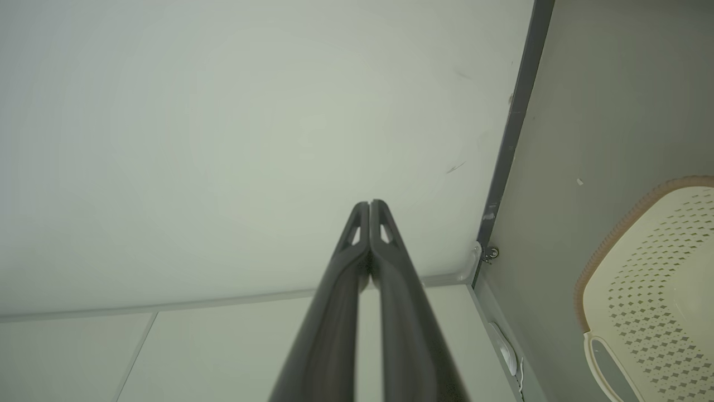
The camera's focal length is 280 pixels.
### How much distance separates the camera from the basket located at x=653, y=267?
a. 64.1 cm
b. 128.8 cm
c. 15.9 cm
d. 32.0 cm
d. 32.0 cm

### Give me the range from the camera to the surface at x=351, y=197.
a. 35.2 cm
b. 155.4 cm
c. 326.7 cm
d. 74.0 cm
d. 74.0 cm

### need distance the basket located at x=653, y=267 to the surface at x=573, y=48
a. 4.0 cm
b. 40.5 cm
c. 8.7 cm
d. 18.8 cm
b. 40.5 cm

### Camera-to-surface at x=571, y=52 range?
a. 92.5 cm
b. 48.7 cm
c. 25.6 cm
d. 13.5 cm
b. 48.7 cm

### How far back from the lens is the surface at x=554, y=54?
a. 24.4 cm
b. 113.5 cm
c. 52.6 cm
c. 52.6 cm

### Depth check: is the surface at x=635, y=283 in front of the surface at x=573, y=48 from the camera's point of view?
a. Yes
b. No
a. Yes

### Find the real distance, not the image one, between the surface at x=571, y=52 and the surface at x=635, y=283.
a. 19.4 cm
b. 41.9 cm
b. 41.9 cm

